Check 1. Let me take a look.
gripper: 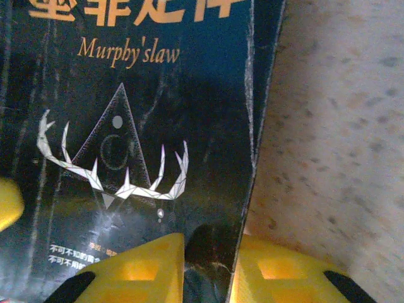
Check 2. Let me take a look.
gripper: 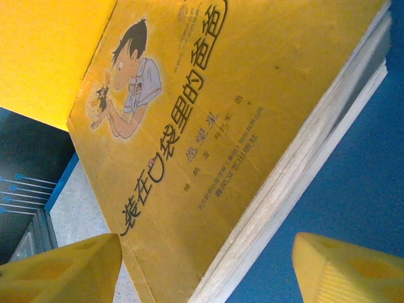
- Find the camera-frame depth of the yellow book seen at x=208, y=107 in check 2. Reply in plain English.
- It's 0.111 metres away.
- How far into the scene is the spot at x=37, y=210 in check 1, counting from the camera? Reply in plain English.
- Roughly 0.123 metres.
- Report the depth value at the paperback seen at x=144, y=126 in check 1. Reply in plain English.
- It's 0.095 metres away.
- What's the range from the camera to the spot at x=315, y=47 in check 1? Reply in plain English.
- The camera is 0.074 metres from the spot at x=315, y=47 in check 1.
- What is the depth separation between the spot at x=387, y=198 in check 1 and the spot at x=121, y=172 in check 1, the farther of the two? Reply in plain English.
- By about 0.040 metres.
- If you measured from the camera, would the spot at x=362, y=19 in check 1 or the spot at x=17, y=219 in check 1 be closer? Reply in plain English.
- Should be the spot at x=362, y=19 in check 1.
